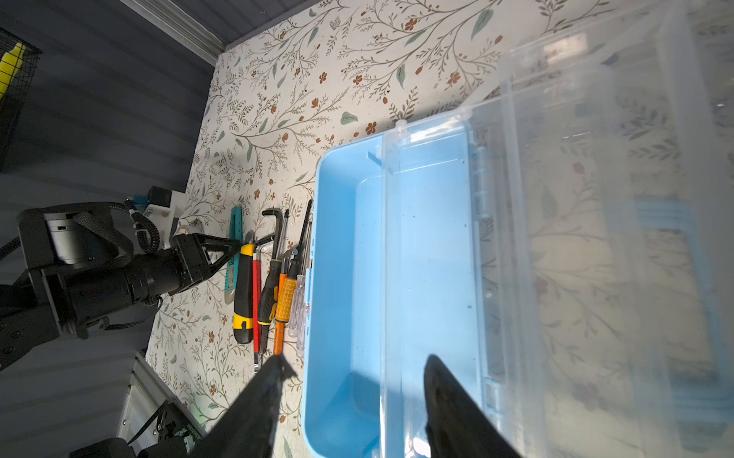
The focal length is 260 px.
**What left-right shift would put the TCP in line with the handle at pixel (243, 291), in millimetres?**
Left 169 millimetres.

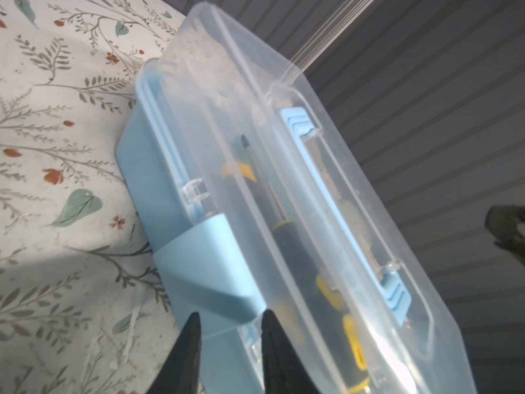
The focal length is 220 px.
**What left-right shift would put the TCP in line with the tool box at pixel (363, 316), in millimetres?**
Right 53 millimetres.

